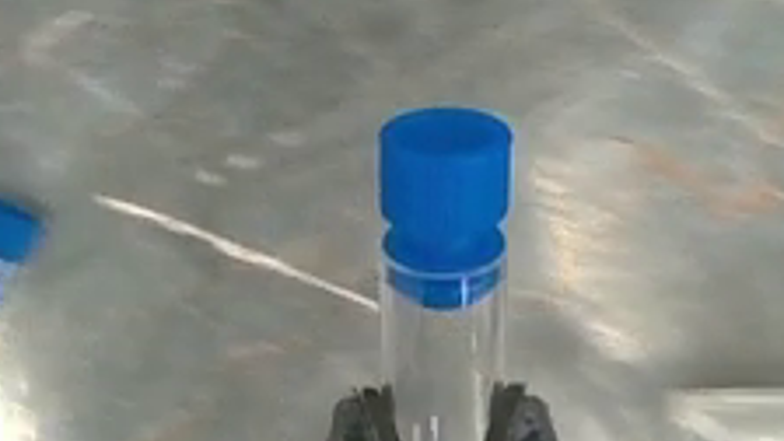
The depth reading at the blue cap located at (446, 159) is 12 centimeters.
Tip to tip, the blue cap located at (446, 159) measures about 2 centimeters.
